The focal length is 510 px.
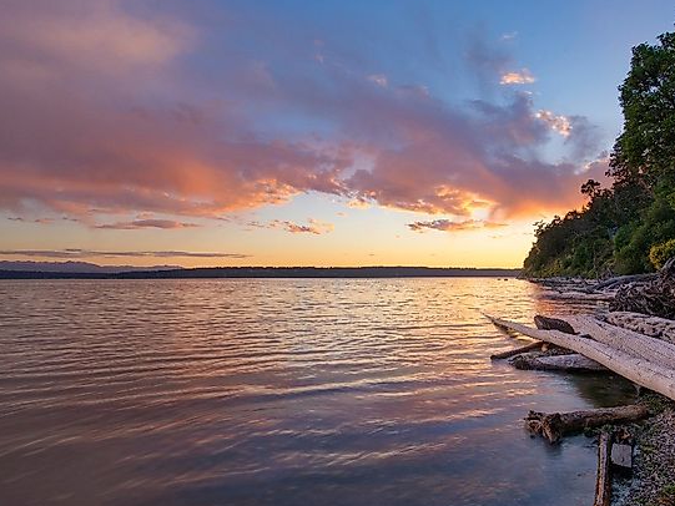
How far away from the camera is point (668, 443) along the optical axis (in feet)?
17.9

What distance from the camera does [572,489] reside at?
4616 mm

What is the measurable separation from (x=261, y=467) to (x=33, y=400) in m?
5.39

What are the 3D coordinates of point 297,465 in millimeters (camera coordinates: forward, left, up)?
(5688, 406, -2308)

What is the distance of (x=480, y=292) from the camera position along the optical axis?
53.5m

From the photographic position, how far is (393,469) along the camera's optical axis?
5.44m

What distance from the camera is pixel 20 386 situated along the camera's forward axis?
1022cm

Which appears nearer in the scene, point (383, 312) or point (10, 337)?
point (10, 337)

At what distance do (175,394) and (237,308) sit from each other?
23.6 m

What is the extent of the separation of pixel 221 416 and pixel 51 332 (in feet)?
46.0

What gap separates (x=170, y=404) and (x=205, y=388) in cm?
112

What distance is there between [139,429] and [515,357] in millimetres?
7975

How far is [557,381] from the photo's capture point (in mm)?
9426

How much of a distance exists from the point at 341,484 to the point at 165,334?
570 inches

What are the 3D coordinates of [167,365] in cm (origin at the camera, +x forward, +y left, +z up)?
(1215, 374, -254)

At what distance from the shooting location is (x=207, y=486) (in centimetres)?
529

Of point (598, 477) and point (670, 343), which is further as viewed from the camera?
point (670, 343)

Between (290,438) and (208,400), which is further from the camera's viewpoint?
(208,400)

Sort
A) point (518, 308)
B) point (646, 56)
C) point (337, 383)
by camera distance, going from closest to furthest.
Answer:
point (337, 383), point (646, 56), point (518, 308)

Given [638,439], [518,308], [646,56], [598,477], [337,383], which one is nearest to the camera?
[598,477]

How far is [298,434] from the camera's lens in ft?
22.3

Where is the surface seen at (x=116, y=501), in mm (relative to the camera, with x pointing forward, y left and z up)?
(5061, 2002, -2298)

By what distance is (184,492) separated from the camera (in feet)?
17.0
